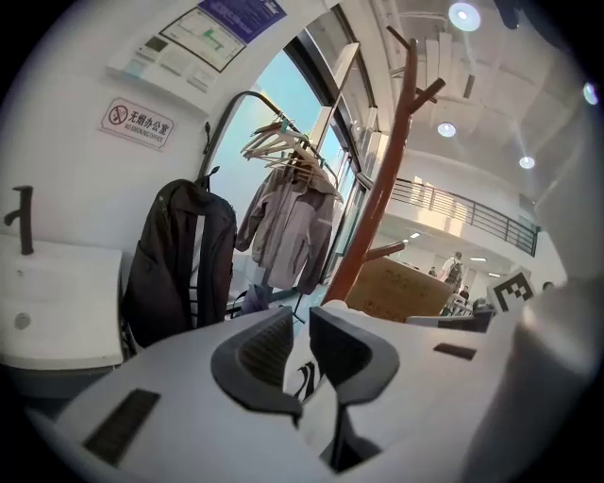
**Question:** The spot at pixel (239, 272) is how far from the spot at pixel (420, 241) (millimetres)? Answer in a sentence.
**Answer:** The spot at pixel (239, 272) lies at a distance from the spot at pixel (420, 241) of about 5171 mm.

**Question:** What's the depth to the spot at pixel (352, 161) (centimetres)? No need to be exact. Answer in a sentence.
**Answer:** The spot at pixel (352, 161) is at a depth of 225 cm.

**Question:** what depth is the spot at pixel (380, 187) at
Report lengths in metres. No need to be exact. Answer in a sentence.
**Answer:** Measured from the camera, the spot at pixel (380, 187) is 0.20 m away.

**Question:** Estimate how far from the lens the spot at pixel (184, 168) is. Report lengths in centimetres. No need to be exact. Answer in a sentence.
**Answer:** From where the picture was taken, the spot at pixel (184, 168) is about 38 cm away.

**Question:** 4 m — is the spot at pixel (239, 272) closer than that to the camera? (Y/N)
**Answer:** Y.

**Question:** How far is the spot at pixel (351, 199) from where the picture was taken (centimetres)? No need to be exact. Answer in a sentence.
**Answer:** In this image, the depth of the spot at pixel (351, 199) is roughly 280 cm.

